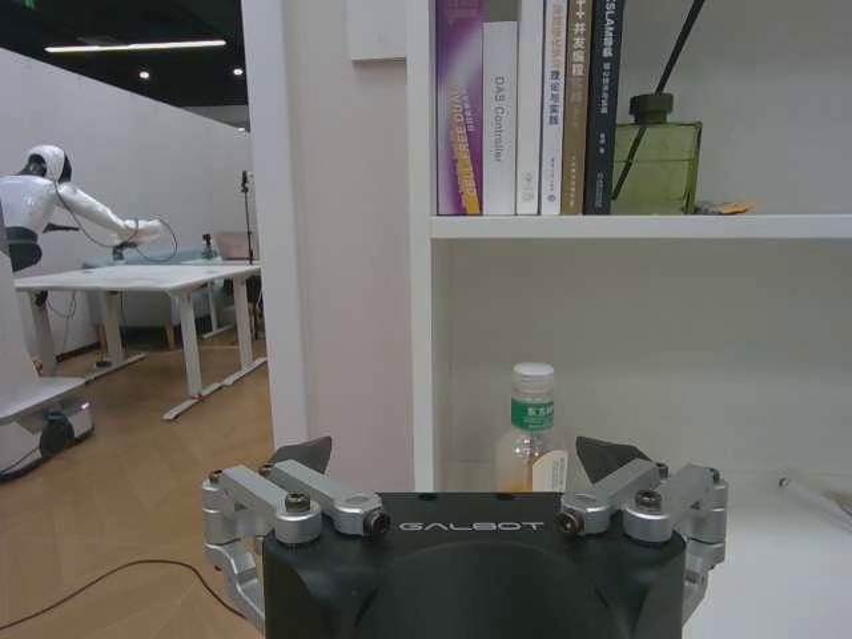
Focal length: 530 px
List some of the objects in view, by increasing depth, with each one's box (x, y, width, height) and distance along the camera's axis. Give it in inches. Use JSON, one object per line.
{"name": "black book", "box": [584, 0, 42, 214], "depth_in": 17.4}
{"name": "brown book", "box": [562, 0, 30, 216], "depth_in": 17.7}
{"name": "purple book", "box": [435, 0, 50, 216], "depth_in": 18.2}
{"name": "white book", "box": [517, 0, 27, 216], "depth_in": 18.3}
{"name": "white book", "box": [540, 0, 28, 216], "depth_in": 18.7}
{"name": "white book", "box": [483, 0, 35, 216], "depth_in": 18.8}
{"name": "clear plastic bottle", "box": [495, 362, 73, 131], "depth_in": 19.3}
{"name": "green glass diffuser bottle", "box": [612, 93, 90, 123], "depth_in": 20.4}
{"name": "white pen", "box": [779, 467, 73, 59], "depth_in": 24.7}
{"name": "white table", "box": [15, 264, 251, 157], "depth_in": 114.1}

